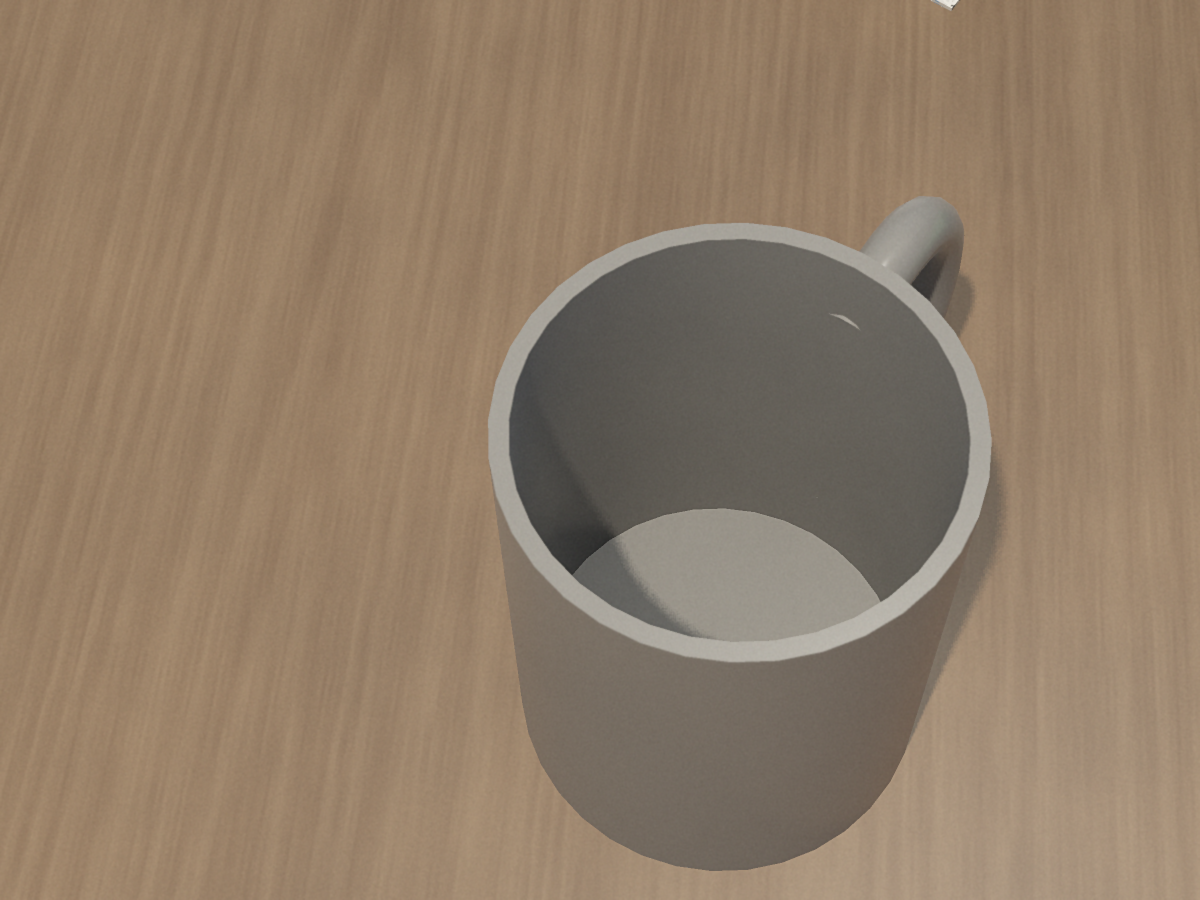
Is the distance from the camera to the point at (423, 897) greater than the distance to the point at (513, 416)? Yes or no?
yes
Who's farther from the camera here, the point at (443, 58) or the point at (933, 705)?
the point at (443, 58)
Can you tell how much farther the camera is from the point at (35, 315) than from the point at (705, 387)?
6.9 cm
Say how far the mug at (737, 515) is from the point at (647, 567).
2.0 cm
Say the depth of the point at (647, 567).
38.9 cm
Between the point at (513, 416) and the point at (423, 897), what's the distance?
10.3 cm
Depth of the mug at (737, 515) from the viewer?
39.4 cm
Measure how far the point at (443, 58) and the point at (35, 315) are from each other.
10.5 cm
